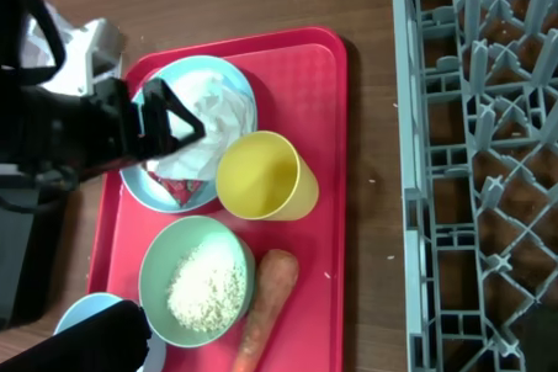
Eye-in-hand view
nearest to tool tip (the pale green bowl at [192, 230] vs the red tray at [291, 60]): pale green bowl
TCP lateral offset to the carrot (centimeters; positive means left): 5.0
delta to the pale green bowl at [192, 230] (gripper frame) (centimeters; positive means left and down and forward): 14.0, 14.4, 26.5
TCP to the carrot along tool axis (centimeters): 21.7
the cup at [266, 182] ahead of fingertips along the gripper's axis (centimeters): 28.0
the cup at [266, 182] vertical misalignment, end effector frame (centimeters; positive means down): 9.8
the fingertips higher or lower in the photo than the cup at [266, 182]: lower
